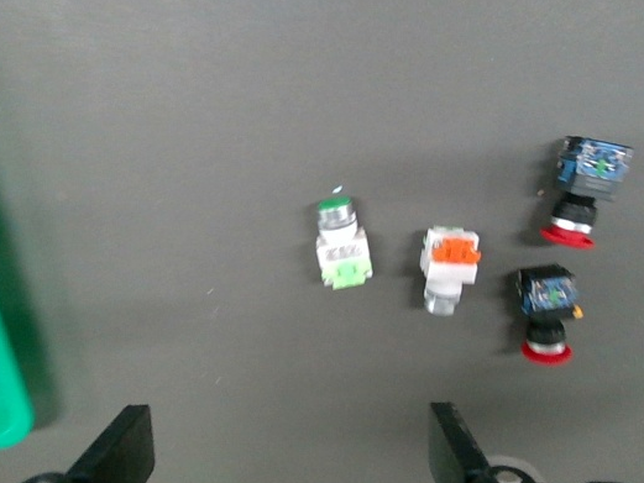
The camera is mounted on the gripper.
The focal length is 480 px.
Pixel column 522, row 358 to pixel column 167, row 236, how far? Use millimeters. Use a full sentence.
The Euclidean distance from pixel column 522, row 358 to pixel column 167, row 236 measures 317 millimetres.
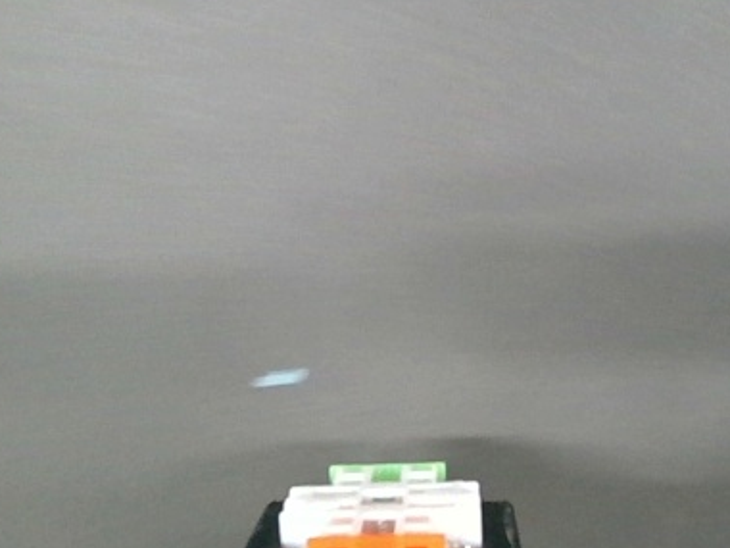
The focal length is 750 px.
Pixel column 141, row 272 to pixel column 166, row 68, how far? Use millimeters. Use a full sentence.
The Euclidean distance from pixel column 141, row 272 to pixel column 166, row 68 measures 50 millimetres.
